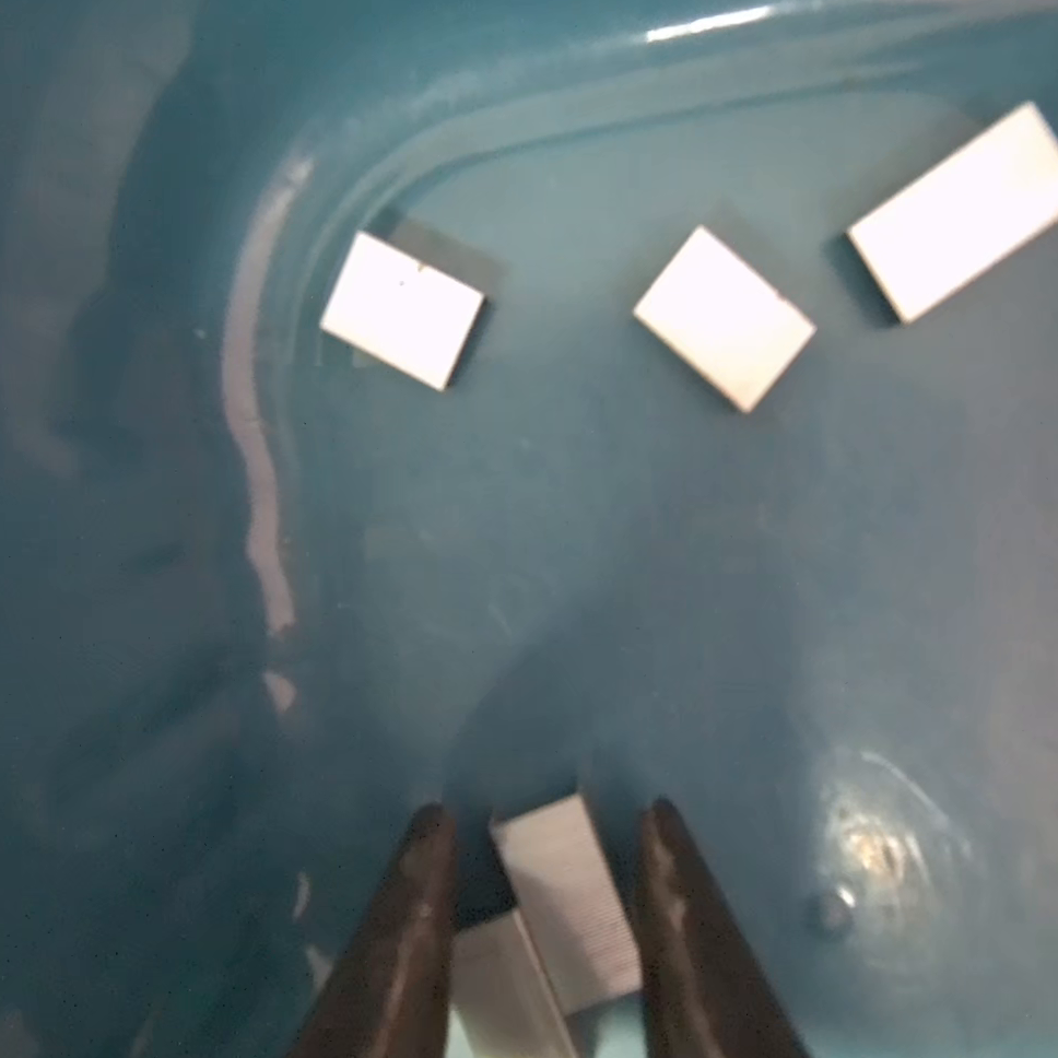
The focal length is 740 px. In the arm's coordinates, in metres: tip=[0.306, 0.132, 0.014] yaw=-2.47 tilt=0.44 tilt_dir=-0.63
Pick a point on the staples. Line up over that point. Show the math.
Staples: at (725, 317)
Going straight down, the gripper lands at: (532, 838)
Offset right in the image: about 0.023 m
Offset up in the image: about 0.062 m
Image right, in the arm's axes = (cos(yaw), sin(yaw)) = (cos(-2.47), sin(-2.47)) = (-0.783, -0.622)
Image up, in the arm's axes = (-sin(yaw), cos(yaw)) = (0.622, -0.783)
Move = offset right * image right + offset up * image up = 0.023 * (-0.783, -0.622) + 0.062 * (0.622, -0.783) = (0.021, -0.063) m
Target = tip + move = (0.306, 0.132) + (0.021, -0.063) = (0.327, 0.069) m
Distance to move = sqrt(0.021^2 + (-0.063)^2) = 0.066 m
Lined up to begin with (within 0.02 m)? 0.066 >= 0.02, so no
